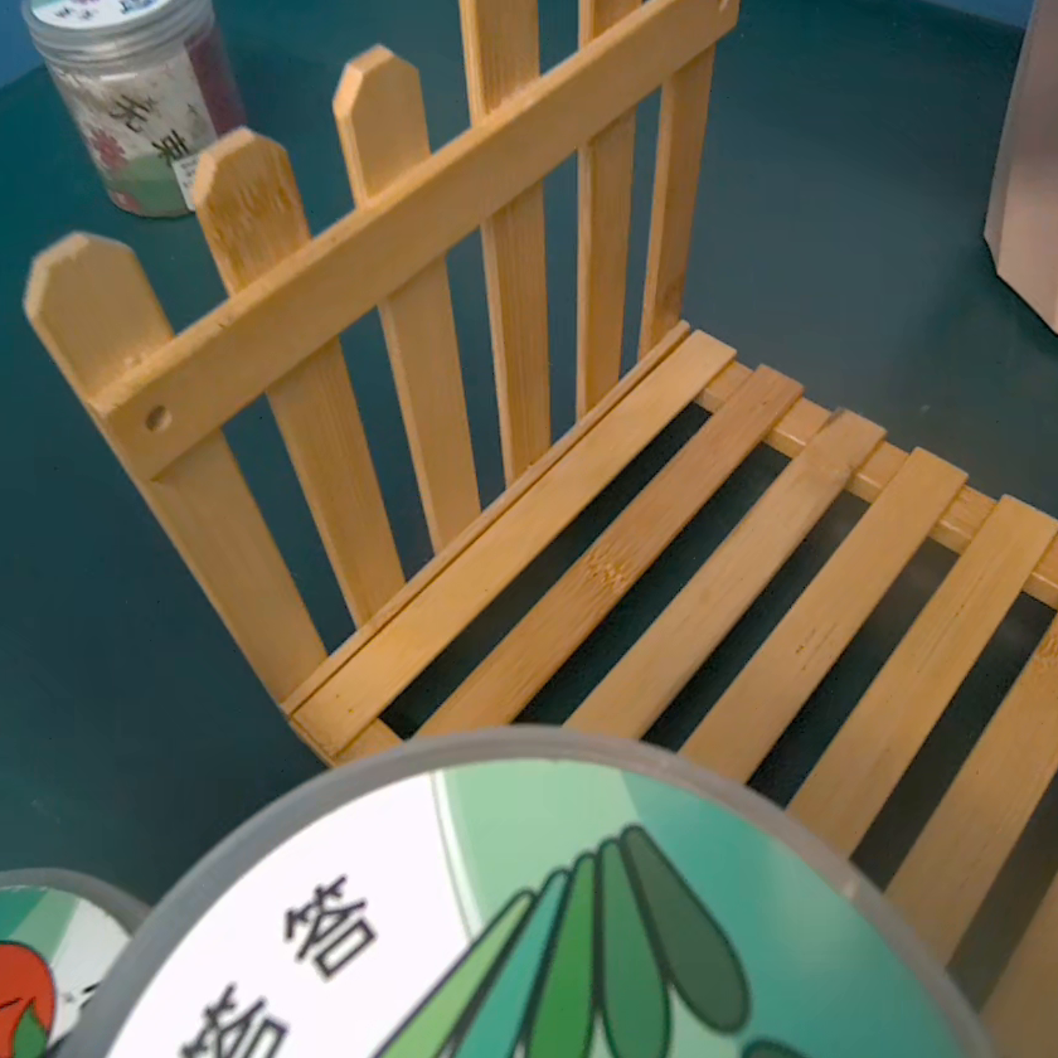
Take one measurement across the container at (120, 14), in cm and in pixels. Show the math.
Physical size ≈ 7.7 cm
Edge pixels: (73, 114), (222, 40)
Apparent size = √((222 − 73)² + (114 − 40)²) = 166 px
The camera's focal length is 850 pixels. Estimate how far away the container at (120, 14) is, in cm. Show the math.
Depth = focal length × physical size / apparent size = 850 × 7.7 / 166 = 39.4 cm
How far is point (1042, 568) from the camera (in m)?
0.274
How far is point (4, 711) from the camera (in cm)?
30.0
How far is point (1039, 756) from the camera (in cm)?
24.2
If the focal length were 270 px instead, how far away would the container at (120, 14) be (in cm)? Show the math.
Depth = focal length × physical size / apparent size = 270 × 7.7 / 166 = 12.5 cm
